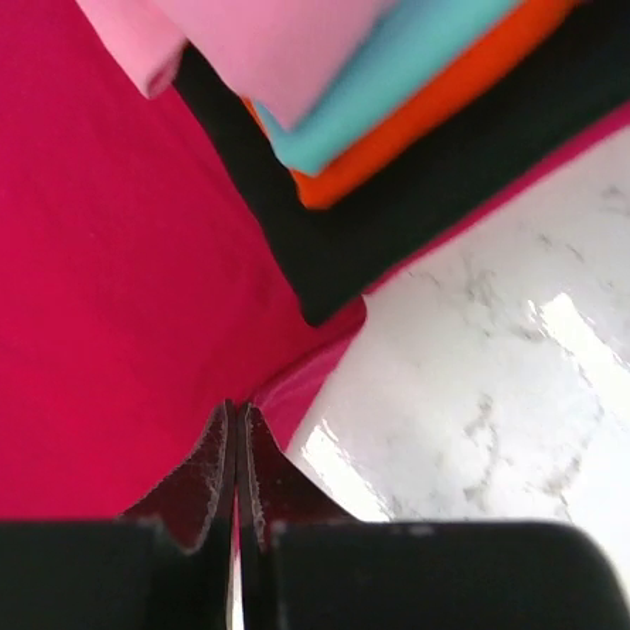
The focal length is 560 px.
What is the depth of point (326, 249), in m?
0.170
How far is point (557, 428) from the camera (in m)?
0.189
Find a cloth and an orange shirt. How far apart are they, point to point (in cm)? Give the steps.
Cloth: pixel (419, 38), depth ≈ 13.4 cm
Orange shirt: pixel (513, 38), depth ≈ 13.9 cm
Difference in the image plane ≈ 2.5 cm
Depth difference = 13.9 − 13.4 = 0.5 cm
Distance = √(difference in the image plane² + depth difference²) = √(2.5² + 0.5²) = 2.5 cm
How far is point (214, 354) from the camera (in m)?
0.237
